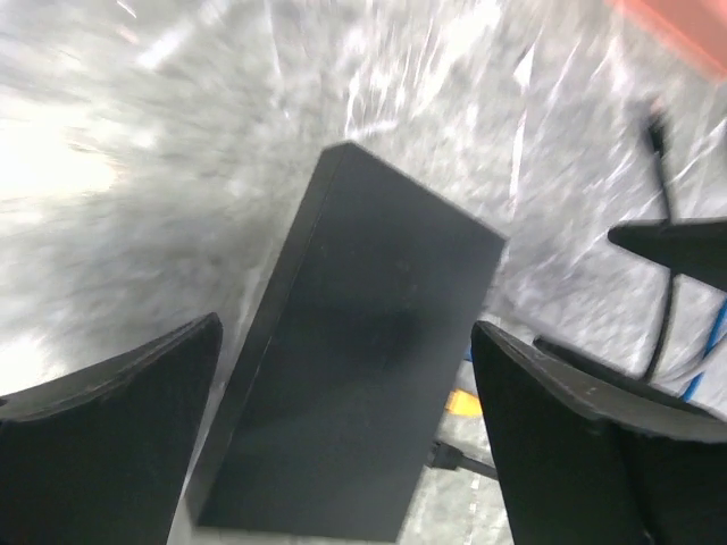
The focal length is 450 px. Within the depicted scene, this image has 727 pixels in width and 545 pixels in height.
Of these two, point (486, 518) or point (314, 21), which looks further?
point (486, 518)

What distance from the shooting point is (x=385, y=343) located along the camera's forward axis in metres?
0.192

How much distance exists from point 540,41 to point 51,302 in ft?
0.899

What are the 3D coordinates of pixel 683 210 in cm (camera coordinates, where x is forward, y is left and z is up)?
(35.1, -25.6, 5.2)

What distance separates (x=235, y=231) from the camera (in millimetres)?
181

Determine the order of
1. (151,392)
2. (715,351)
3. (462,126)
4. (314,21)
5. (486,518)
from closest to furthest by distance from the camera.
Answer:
1. (151,392)
2. (314,21)
3. (462,126)
4. (486,518)
5. (715,351)

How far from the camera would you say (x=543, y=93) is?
25.9 centimetres

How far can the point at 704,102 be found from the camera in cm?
34.9

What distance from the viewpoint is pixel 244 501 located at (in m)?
0.169

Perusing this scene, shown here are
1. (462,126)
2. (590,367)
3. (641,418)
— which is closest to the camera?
(641,418)

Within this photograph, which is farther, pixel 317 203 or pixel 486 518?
pixel 486 518

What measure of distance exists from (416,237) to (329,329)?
0.181ft

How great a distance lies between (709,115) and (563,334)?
23.1 centimetres

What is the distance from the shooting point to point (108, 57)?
0.502ft

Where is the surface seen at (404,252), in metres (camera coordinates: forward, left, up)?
(0.192, -0.019, 0.010)

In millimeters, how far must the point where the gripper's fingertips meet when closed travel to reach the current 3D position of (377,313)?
41

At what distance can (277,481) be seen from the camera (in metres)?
0.174

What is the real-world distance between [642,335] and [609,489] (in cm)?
32.7

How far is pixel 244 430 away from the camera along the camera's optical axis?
0.165 meters

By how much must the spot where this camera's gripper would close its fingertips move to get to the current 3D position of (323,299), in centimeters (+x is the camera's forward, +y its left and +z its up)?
(2.6, 0.9, 0.8)

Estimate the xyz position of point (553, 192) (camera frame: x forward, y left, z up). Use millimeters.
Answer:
(273, -118, 51)

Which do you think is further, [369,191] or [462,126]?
[462,126]

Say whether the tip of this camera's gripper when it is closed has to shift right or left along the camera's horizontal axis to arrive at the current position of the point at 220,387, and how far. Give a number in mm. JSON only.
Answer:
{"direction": "left", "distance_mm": 52}

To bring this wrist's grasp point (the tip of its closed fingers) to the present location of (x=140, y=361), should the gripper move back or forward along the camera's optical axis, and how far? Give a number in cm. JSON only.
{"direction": "back", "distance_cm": 4.7}

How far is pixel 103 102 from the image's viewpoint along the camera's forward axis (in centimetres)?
15.4

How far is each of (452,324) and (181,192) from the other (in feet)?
0.430
